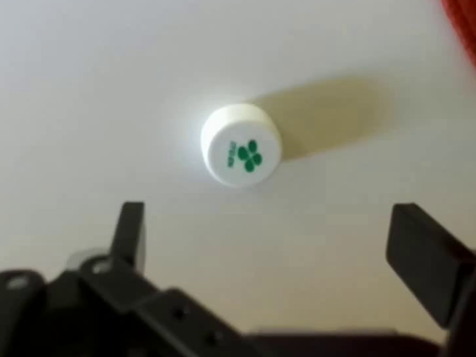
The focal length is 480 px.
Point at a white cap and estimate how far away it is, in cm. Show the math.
Position in the image: (240, 137)
Opposite edges: (233, 105), (249, 185)
Span in the image = sqrt((249 - 233)**2 + (185 - 105)**2) = 82 px
Real span ~ 3.2 cm
Depth = focal length * real span / span in the image = 480 * 3.2 / 82 = 18.7 cm
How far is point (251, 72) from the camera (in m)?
0.181
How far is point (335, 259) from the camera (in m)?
0.219
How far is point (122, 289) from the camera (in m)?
0.107
